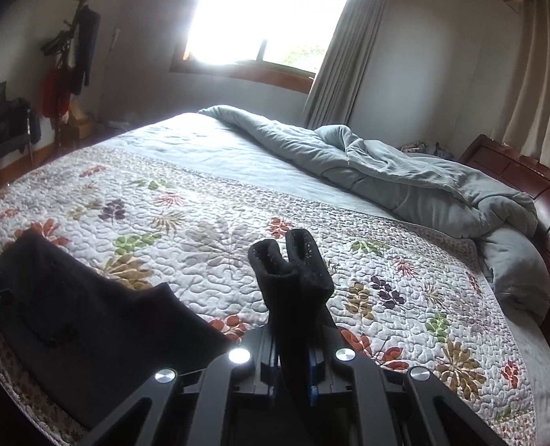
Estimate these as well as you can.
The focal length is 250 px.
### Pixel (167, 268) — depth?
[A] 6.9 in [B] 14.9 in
B

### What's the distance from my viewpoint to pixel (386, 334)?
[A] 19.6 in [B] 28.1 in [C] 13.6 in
C

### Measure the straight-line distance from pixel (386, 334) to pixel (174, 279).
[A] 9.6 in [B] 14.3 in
B

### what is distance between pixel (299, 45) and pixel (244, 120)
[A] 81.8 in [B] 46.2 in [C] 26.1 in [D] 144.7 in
B

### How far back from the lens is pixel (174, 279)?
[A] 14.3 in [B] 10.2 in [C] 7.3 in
A

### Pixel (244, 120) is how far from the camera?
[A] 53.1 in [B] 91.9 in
A

